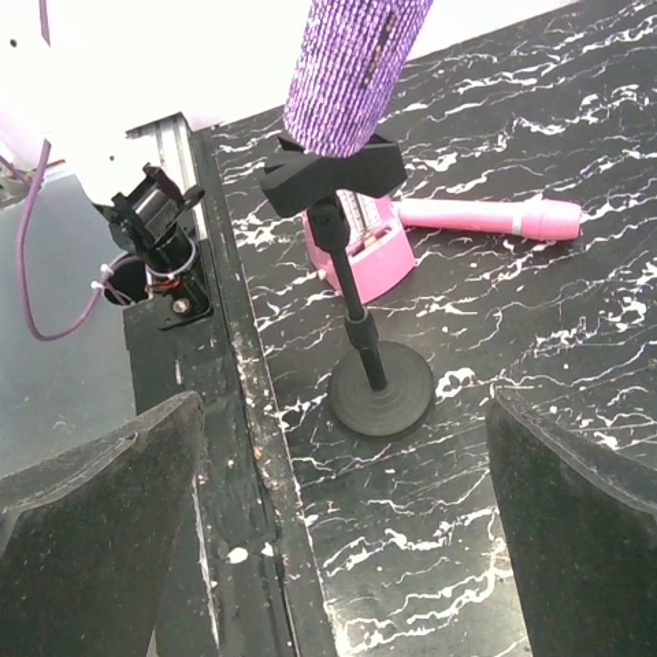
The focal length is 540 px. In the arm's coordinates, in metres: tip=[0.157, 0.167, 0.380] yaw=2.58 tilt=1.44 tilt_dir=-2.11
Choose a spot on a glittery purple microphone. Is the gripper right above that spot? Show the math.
Glittery purple microphone: pixel (356, 47)
Spot straight below the gripper: (418, 590)
Error right in the image: about 0.010 m (as if seen from straight overhead; perspective puts the point's pixel left of the landing spot)
Error up in the image: about 0.113 m
Image right, in the arm's axes = (cos(yaw), sin(yaw)) = (cos(2.58), sin(2.58)) = (-0.846, 0.533)
Image up, in the arm's axes = (-sin(yaw), cos(yaw)) = (-0.533, -0.846)
Move = error right * image right + error up * image up = 0.010 * (-0.846, 0.533) + 0.113 * (-0.533, -0.846) = (-0.069, -0.090) m
New position = tip + move = (0.157, 0.167) + (-0.069, -0.090) = (0.088, 0.077) m
Length of the move = sqrt((-0.069)^2 + (-0.090)^2) = 0.113 m
Lined up (within 0.02 m)? 0.113 >= 0.02, so no
